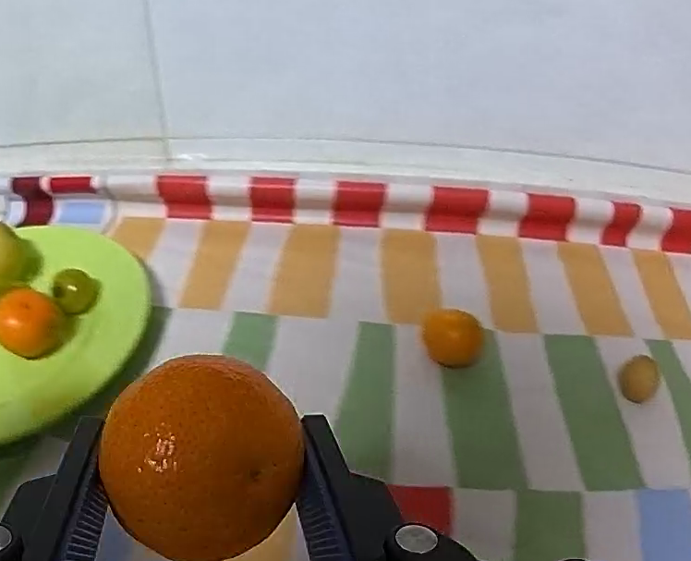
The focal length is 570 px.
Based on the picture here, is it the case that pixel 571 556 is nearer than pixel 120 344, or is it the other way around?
pixel 571 556

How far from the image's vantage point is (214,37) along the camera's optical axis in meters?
0.37

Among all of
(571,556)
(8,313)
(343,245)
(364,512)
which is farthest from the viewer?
(343,245)

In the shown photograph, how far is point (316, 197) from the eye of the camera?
1.365 ft

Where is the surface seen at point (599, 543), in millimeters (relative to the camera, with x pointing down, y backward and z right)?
(119, -230, 127)

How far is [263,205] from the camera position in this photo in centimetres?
43.1

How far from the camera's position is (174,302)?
0.35 meters

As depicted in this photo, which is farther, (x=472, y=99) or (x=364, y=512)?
(x=472, y=99)

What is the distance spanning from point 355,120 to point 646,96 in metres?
0.23

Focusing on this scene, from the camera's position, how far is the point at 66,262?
0.36m

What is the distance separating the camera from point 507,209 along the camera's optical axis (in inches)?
16.33

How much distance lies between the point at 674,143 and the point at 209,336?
1.285 ft

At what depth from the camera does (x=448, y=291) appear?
376mm

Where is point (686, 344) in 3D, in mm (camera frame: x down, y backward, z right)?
(42, -343, 241)

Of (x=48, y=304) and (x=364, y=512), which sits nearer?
(x=364, y=512)

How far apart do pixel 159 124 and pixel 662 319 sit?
15.94 inches

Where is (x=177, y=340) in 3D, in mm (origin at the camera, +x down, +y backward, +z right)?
(36, -327, -99)

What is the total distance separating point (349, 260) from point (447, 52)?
0.538ft

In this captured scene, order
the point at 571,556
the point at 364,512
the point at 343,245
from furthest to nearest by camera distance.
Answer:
the point at 343,245 → the point at 571,556 → the point at 364,512

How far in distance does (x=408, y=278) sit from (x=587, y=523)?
0.20m

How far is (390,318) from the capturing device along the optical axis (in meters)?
0.35

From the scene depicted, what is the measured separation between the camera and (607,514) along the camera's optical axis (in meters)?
0.24

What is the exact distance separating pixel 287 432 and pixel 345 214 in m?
0.34
